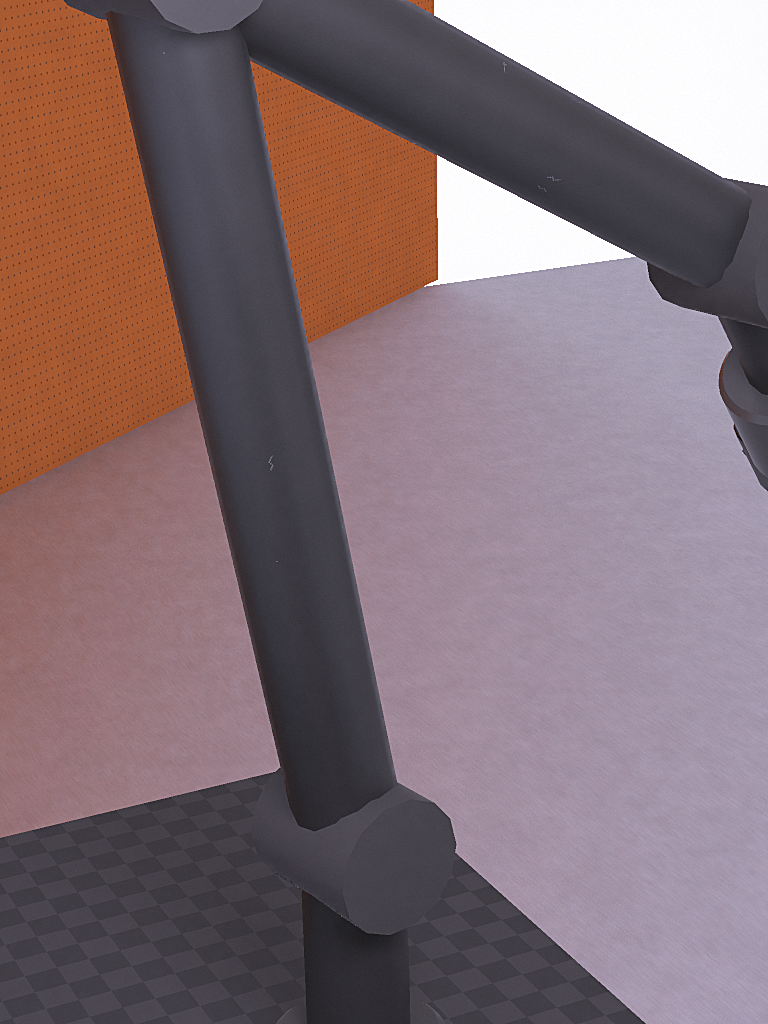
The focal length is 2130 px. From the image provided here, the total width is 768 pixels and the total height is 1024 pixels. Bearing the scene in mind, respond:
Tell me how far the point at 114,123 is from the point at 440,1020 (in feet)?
11.515

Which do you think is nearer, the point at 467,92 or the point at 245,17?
the point at 245,17

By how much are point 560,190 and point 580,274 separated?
192.67 inches

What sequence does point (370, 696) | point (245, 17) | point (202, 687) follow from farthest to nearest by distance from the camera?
point (202, 687), point (370, 696), point (245, 17)

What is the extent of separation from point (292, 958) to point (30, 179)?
3166 millimetres

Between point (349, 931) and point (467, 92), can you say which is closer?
point (467, 92)

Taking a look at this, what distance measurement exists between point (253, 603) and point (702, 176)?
25.6 centimetres

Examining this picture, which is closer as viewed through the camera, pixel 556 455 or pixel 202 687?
pixel 202 687

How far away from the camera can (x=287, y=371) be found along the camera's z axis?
0.782 meters

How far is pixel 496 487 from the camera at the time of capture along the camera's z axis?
4.056 m

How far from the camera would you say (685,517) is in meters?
3.874

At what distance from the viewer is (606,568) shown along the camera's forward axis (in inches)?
143.39

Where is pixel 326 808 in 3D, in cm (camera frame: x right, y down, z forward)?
(-2.3, 12.0, 86.1)

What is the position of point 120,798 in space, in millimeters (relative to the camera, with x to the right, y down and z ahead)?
(-357, 388, 2878)

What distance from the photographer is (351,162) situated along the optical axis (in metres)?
5.149

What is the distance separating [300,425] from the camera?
0.792 m

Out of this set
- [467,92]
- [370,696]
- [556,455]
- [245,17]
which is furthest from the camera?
[556,455]

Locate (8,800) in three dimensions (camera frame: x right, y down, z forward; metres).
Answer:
(-0.509, 0.391, 2.880)

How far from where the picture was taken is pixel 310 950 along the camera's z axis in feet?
2.948

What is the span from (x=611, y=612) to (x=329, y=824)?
262.2 cm

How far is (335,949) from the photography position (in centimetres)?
88.8

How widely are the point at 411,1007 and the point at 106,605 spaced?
8.660ft

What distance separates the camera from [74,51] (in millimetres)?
4100
